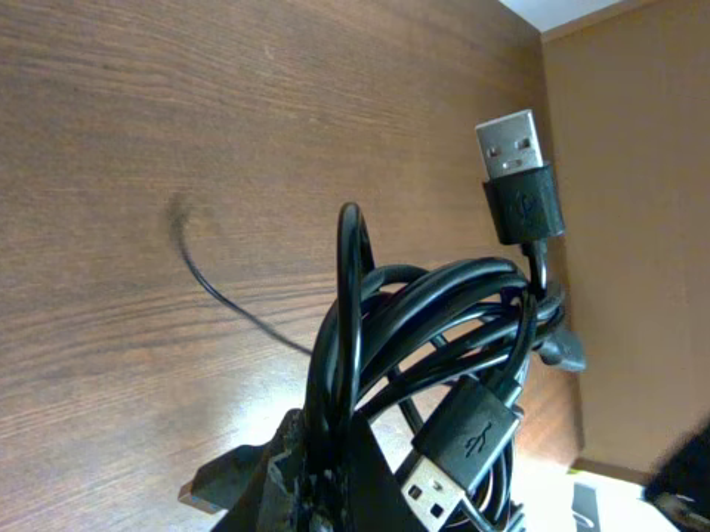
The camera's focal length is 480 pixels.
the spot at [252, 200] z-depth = 36.6 cm
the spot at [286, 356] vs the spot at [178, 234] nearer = the spot at [178, 234]
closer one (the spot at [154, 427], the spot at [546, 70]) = the spot at [154, 427]
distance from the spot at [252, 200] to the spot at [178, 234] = 6.9 cm
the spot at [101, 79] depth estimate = 28.5 cm
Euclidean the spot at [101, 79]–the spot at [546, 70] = 85.7 cm
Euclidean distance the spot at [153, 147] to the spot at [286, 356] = 18.4 cm
